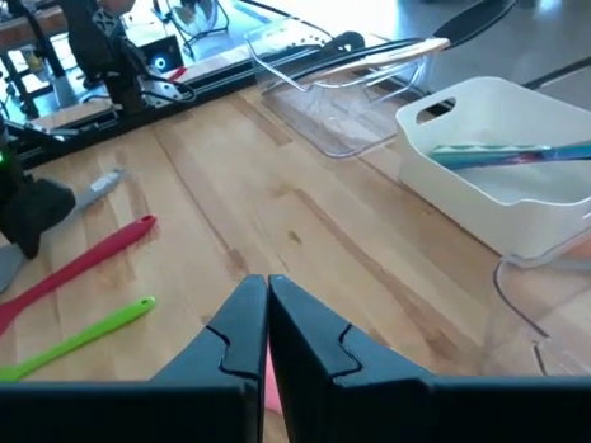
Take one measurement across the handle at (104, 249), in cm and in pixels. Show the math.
True size ≈ 18.2 cm
Opposite edges: (14, 305), (155, 218)
Size in pixels = √((155 - 14)² + (305 - 218)²) = 166 px
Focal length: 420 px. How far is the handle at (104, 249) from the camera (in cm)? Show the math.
Depth = focal length · true size / size in pixels = 420 · 18.2 / 166 = 46.0 cm
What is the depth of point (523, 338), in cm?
32.5
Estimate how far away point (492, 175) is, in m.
0.449
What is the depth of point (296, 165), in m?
0.545
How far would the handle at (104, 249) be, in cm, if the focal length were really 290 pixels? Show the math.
Depth = focal length · true size / size in pixels = 290 · 18.2 / 166 = 31.8 cm
